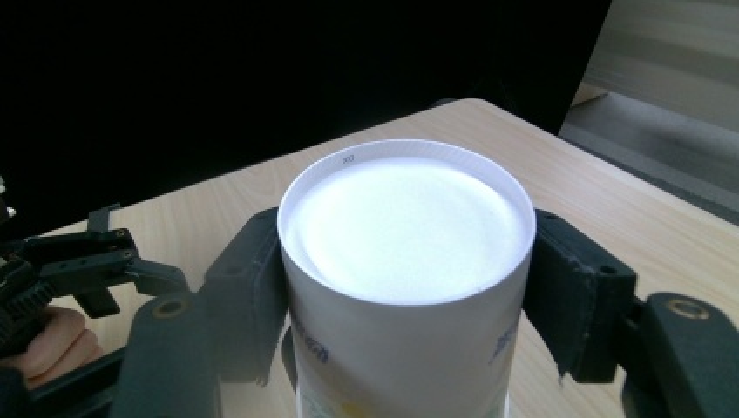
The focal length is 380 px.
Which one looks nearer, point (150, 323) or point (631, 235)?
point (150, 323)

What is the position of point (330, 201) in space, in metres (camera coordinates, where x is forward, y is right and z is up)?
(0.088, -0.009, 0.002)

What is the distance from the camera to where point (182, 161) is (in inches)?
30.28

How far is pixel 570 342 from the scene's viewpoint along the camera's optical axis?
0.247 ft

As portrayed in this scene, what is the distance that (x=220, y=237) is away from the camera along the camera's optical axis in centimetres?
37.3

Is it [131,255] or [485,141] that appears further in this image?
[485,141]

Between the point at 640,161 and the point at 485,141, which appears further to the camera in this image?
the point at 640,161

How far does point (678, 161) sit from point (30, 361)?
1.944 metres

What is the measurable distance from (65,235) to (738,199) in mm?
1833

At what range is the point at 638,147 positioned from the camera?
1.606 meters

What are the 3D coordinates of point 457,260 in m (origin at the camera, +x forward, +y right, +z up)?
(0.074, 0.017, -0.010)

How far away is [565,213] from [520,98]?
0.995 metres

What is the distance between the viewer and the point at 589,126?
1.781m

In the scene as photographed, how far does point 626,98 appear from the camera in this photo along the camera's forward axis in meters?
1.913

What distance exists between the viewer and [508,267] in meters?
0.070

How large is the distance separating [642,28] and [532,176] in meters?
1.278

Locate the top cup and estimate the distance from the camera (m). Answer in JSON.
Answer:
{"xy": [405, 262], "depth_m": 0.074}

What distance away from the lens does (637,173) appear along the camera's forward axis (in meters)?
1.469
